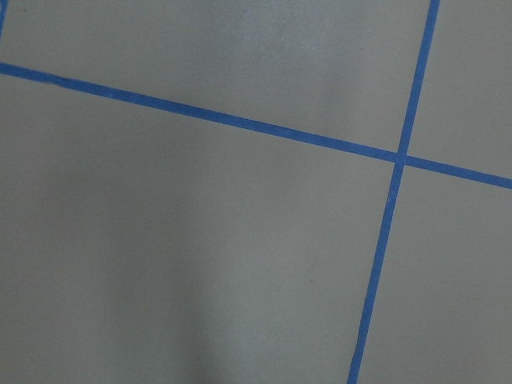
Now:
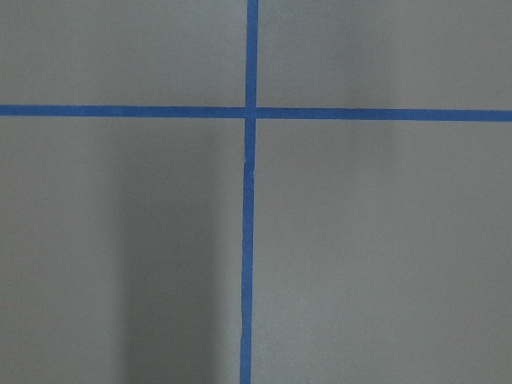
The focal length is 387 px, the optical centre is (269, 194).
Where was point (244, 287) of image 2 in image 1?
[364, 311]
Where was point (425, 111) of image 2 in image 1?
out of view
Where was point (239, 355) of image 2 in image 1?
[348, 372]
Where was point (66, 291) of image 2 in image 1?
[202, 289]
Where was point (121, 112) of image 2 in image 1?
[287, 134]
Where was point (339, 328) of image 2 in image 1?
[437, 360]
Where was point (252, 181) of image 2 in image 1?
[390, 219]
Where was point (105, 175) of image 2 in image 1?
[260, 189]
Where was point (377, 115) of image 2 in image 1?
[503, 183]
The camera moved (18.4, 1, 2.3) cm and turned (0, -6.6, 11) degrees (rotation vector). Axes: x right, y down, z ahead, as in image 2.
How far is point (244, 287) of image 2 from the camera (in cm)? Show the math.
Same point in image 1: (364, 311)
Lens distortion: small
Corrected for the turn = (364, 311) rotated by (0, 6.6, -11) degrees = (434, 290)
Parallax in x = 434 − 244 = 190 px
Pixels from centre = 434 − 269 = 165 px
Depth = (focal length × move right − pixels from centre × move ahead) / parallax = (387 × 18.4 − 165 × 2.3) / 190 = (7120.8 − 379.5) / 190 = 6741.3 / 190 = 35.5 cm
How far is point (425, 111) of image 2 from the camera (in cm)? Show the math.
Same point in image 1: out of view, so can't triangulate
Depth ≈ 34.6 cm
